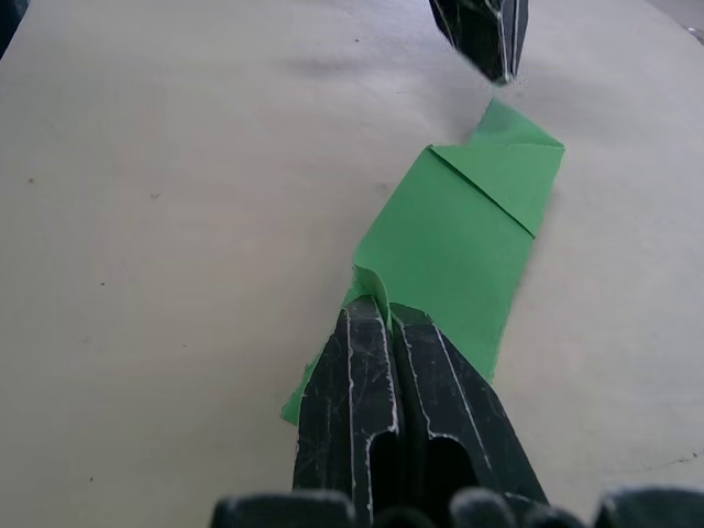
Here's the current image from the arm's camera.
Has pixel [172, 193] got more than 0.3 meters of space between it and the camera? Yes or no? no
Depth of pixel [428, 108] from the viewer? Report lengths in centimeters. roughly 17.2 centimeters
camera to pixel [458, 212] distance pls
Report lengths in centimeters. roughly 12.8 centimeters
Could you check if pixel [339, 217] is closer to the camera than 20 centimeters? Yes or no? yes
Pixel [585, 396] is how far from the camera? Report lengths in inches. roughly 4.3 inches
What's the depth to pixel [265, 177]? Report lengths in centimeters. roughly 13.1 centimeters
